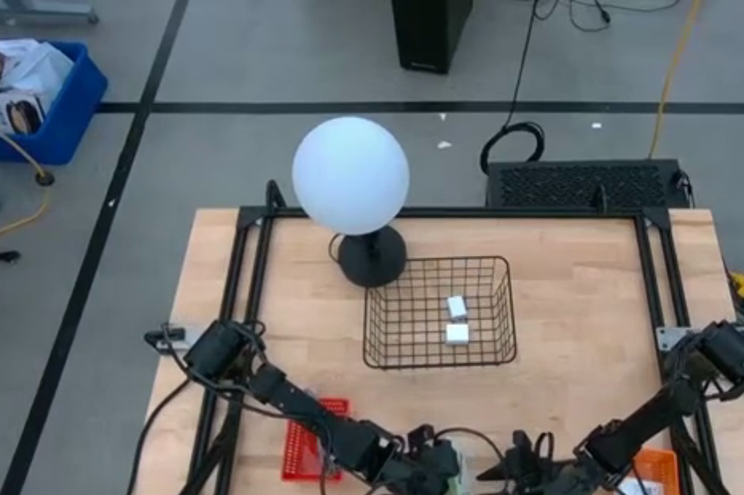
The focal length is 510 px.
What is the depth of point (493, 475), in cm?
87.7
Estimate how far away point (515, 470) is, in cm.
78.1
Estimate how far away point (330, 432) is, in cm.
73.4
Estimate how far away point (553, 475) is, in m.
0.809
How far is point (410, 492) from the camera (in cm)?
73.4
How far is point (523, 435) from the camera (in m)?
0.892
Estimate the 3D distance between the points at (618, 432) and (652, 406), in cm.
8.2
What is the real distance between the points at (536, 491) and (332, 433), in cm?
33.9
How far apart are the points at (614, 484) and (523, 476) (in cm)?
13.6
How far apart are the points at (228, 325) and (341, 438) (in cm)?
22.8
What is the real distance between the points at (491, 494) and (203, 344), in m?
0.508
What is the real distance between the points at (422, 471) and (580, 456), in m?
0.243
